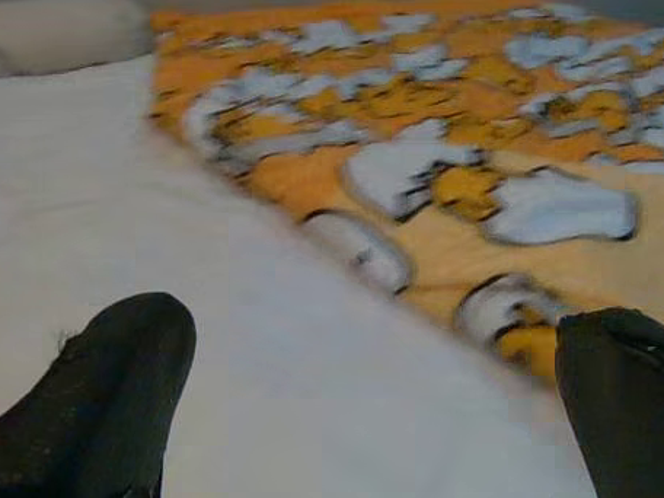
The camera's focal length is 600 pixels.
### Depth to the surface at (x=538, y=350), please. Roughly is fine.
It's roughly 36 centimetres from the lens.

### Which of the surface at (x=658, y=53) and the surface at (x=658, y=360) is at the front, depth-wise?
The surface at (x=658, y=360) is nearer the lens.

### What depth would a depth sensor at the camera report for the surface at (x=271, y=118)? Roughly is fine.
Maybe 67 centimetres.

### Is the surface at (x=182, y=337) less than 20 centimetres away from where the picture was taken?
Yes

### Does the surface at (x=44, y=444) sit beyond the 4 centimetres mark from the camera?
Yes

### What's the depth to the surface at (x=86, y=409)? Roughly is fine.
6 centimetres from the camera.

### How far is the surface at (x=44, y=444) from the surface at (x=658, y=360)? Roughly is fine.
approx 7 centimetres

